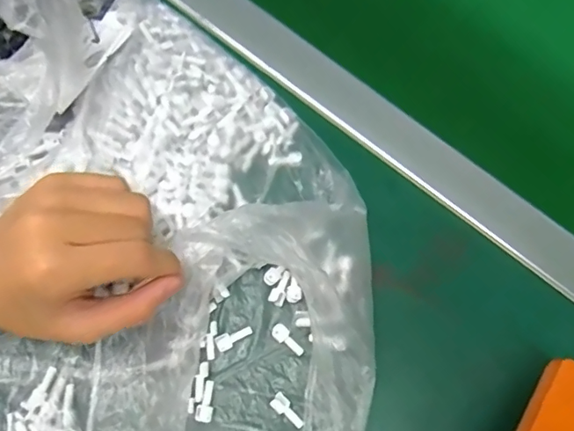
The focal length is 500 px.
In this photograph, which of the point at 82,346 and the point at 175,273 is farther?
the point at 82,346

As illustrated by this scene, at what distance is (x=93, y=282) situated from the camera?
9.25 inches

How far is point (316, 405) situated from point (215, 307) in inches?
3.46

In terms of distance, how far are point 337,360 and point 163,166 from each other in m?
0.168

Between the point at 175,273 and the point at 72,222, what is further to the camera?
the point at 175,273

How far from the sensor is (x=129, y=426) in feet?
0.934

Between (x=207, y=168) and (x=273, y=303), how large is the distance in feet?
0.331

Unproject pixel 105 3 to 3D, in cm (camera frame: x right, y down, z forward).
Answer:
(-12.7, -14.9, 34.7)

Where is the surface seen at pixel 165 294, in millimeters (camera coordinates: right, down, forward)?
(-65, 42, 265)

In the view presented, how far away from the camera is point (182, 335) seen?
11.77 inches

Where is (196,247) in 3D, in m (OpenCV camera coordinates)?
(-0.055, 0.019, 0.299)

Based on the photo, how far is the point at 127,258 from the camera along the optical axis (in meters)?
0.242

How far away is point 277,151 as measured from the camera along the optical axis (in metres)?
0.342

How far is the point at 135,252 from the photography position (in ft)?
0.807

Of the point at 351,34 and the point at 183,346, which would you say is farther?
the point at 351,34

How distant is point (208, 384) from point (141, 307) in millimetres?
75

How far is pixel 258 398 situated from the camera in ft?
1.009

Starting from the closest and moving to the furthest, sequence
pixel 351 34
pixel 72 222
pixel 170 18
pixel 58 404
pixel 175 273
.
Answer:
pixel 72 222 < pixel 175 273 < pixel 58 404 < pixel 170 18 < pixel 351 34

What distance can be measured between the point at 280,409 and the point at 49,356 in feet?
0.477

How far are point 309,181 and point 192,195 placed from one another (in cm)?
8.0

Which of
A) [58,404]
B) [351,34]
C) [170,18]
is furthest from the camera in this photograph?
[351,34]

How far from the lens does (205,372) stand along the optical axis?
30.5cm

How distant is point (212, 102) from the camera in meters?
0.333
